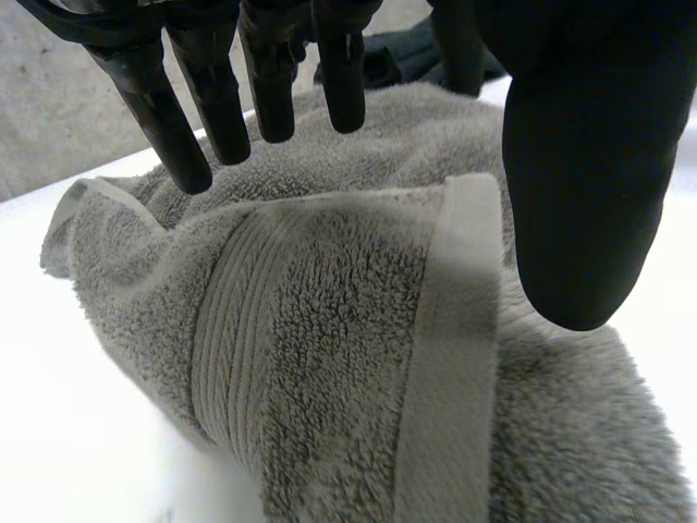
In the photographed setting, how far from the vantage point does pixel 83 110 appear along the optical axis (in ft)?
2.11

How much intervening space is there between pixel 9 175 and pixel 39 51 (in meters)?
0.18

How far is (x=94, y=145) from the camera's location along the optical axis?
665 millimetres

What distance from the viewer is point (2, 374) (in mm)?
229

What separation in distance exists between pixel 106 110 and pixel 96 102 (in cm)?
1.6

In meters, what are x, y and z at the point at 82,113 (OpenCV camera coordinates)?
(-0.407, -0.230, 0.644)

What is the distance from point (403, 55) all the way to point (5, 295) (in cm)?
45.5

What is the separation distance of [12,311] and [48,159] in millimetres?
457

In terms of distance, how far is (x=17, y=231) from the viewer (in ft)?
1.45

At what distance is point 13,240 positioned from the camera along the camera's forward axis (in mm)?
415

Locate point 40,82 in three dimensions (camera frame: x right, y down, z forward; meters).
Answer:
(-0.439, -0.260, 0.602)

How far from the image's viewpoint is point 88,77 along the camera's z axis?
2.093 feet

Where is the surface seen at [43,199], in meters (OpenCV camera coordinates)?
(-0.398, -0.085, 0.550)

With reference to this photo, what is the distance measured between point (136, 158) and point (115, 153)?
5.7 centimetres

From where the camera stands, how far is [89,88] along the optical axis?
0.64 metres

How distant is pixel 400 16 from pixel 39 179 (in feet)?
2.70

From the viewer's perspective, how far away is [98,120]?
2.167 ft

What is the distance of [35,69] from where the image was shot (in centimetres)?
59.5
